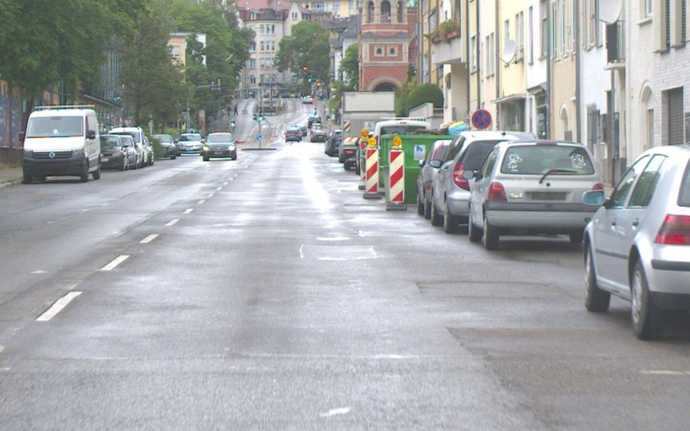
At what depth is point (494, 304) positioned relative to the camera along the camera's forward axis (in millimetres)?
18906

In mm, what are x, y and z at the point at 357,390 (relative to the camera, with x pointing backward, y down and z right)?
(-12449, 988, 71)

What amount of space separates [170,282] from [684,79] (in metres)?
22.1

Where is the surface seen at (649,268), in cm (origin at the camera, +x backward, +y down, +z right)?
(-1626, 39, 224)

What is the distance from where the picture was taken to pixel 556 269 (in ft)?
78.3

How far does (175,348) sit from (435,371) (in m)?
2.34

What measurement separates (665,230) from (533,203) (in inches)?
479

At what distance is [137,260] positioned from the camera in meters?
24.1

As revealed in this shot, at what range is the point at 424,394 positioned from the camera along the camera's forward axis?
12435 millimetres

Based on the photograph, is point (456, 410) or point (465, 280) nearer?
point (456, 410)

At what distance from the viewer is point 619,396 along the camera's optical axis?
12614 millimetres

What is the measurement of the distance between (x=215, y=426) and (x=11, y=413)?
4.04ft

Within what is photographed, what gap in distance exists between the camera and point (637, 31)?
49655 mm

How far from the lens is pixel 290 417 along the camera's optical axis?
452 inches

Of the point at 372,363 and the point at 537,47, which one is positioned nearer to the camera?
the point at 372,363

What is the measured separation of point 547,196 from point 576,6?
34.3 metres

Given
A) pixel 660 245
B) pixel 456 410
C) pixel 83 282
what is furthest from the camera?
pixel 83 282

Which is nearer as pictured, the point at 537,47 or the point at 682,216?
the point at 682,216

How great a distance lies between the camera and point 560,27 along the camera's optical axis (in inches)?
2596

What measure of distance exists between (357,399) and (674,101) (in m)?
33.7

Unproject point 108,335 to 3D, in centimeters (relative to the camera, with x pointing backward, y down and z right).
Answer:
(-1587, 86, -171)

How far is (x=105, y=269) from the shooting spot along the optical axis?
22767mm

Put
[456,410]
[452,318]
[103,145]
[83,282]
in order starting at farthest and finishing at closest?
[103,145] → [83,282] → [452,318] → [456,410]
